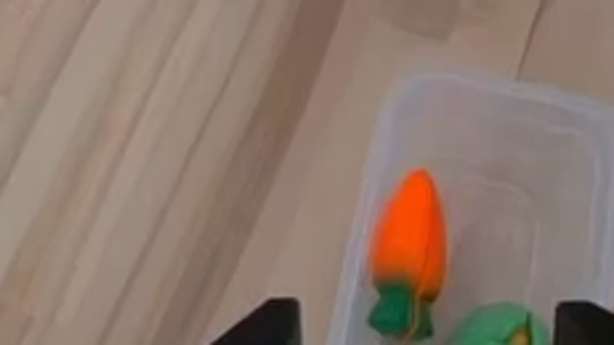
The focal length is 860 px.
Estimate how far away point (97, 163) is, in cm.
49.6
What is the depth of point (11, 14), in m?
0.525
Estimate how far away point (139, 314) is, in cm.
47.0
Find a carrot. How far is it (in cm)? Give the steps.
Position in the image: (410, 242)
Opposite edges: (408, 176), (408, 338)
Apparent size = 338 − 176 = 162 px
Actual size ≈ 8.4 cm
Distance from the camera = focal length × actual size / apparent size = 860 × 8.4 / 162 = 44.6 cm
